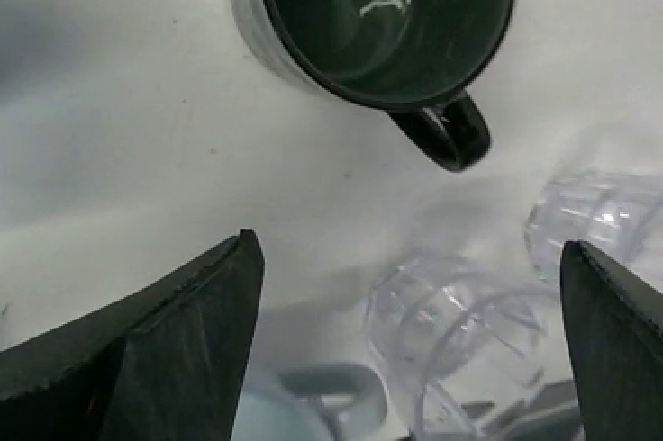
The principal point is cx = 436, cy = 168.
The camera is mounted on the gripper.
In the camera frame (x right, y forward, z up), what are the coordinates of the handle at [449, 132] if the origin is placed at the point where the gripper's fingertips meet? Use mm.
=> (11, 109, 31)
